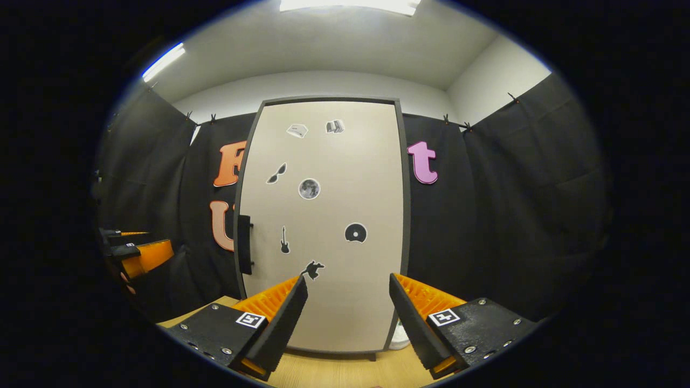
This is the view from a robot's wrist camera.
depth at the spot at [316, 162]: 36.0 centimetres
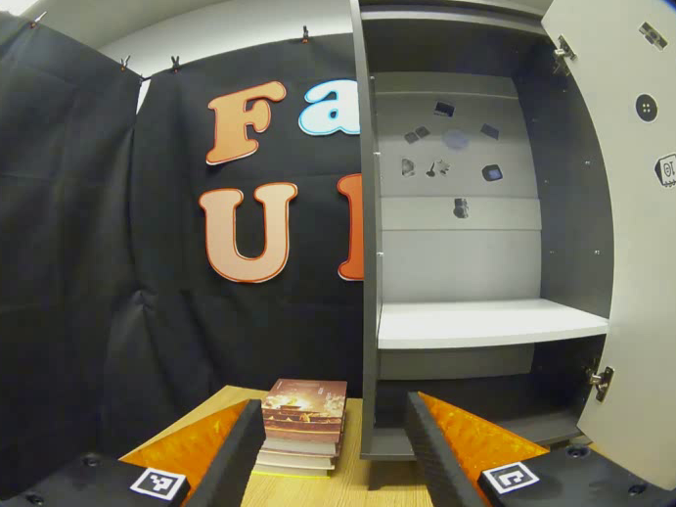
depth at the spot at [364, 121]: 37.2 centimetres
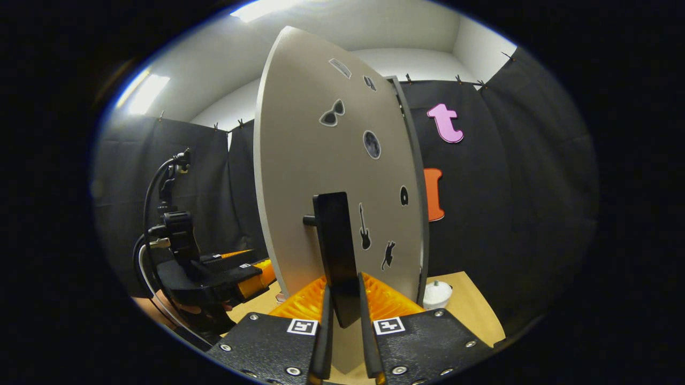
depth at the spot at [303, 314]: 7.3 centimetres
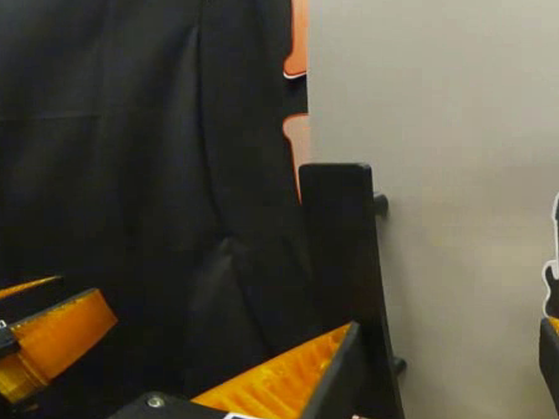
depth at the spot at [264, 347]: 83.4 centimetres
